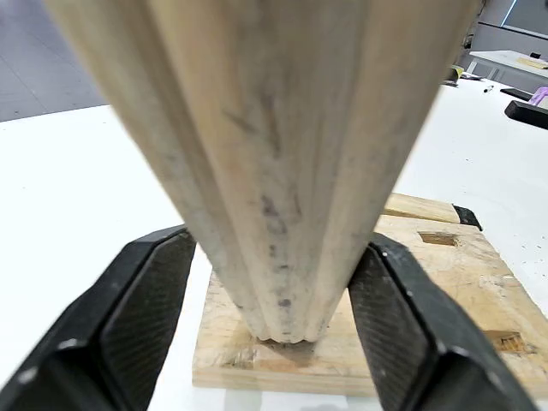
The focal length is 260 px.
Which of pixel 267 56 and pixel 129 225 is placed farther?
pixel 129 225

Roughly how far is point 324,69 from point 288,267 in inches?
1.76

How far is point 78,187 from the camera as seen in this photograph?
25.0 cm

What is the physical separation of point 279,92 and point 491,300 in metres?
0.17

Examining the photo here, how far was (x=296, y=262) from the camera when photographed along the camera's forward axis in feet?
0.21

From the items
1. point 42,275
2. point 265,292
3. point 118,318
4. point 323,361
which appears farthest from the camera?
point 42,275

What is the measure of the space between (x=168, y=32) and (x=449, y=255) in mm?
189

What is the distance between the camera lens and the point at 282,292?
0.07 meters

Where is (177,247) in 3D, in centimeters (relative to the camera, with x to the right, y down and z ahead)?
(-3.0, 0.9, 8.0)

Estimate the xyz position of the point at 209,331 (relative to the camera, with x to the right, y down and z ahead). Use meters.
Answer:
(-0.029, 0.051, 0.117)

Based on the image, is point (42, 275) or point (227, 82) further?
point (42, 275)

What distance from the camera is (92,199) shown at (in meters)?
0.24

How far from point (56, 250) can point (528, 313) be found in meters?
0.30

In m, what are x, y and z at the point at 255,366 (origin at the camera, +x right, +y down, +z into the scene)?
(-0.008, 0.060, 0.107)

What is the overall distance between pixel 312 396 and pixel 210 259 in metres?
0.10

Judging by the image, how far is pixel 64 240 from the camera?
0.20m

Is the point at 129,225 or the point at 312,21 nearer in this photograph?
the point at 312,21

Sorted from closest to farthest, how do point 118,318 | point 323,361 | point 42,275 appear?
point 118,318
point 323,361
point 42,275

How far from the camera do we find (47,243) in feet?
0.65

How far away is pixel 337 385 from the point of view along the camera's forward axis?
0.12m

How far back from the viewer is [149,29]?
31 millimetres

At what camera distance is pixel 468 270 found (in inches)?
6.13

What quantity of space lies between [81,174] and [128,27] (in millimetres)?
295
